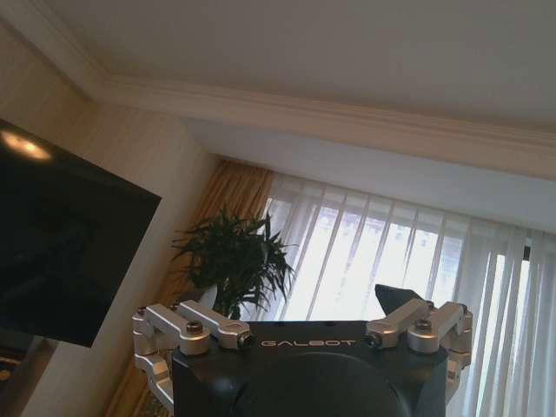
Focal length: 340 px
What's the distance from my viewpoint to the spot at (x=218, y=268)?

approx. 191 cm

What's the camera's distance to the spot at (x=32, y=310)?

approx. 168 cm

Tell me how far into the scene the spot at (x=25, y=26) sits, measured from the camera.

approx. 204 cm

